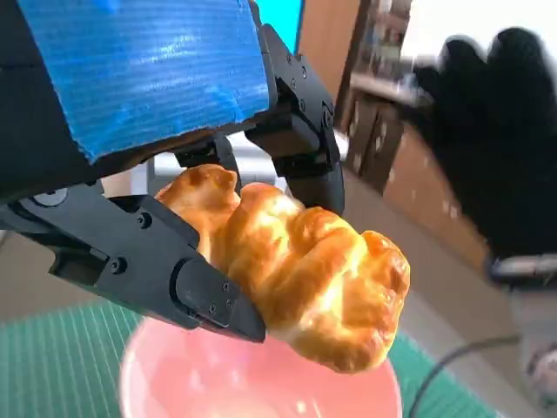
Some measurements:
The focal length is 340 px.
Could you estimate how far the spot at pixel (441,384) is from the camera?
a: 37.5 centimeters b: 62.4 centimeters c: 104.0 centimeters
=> a
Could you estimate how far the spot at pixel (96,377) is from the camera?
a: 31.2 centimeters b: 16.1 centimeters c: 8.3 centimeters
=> a
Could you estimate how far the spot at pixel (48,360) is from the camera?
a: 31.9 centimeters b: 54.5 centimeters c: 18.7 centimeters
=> a
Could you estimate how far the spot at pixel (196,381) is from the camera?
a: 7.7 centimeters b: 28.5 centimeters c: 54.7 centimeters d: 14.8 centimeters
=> b
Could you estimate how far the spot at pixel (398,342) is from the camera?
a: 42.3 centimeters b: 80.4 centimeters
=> a
